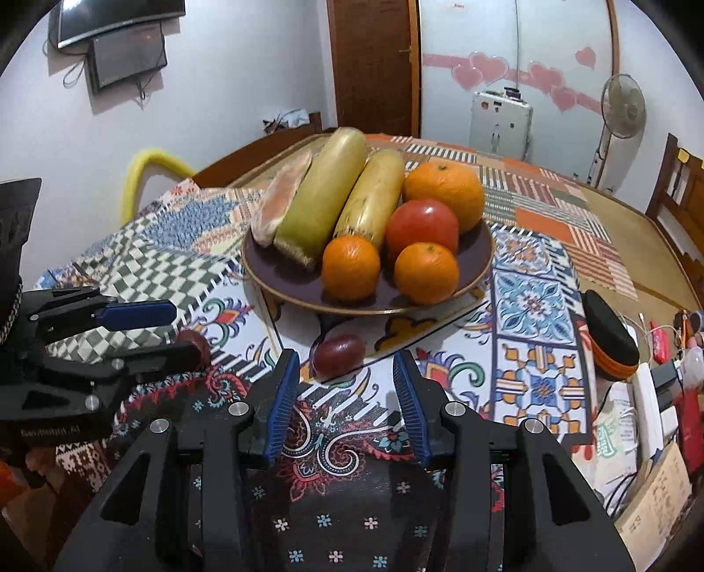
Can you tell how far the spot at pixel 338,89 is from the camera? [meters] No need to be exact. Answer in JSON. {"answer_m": 2.2}
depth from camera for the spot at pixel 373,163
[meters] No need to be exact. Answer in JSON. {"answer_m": 0.2}
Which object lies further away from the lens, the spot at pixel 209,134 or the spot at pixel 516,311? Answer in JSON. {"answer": "spot at pixel 209,134"}
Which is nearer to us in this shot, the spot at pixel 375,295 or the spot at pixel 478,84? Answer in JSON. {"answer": "spot at pixel 375,295"}
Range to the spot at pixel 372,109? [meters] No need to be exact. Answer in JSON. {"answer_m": 2.2}
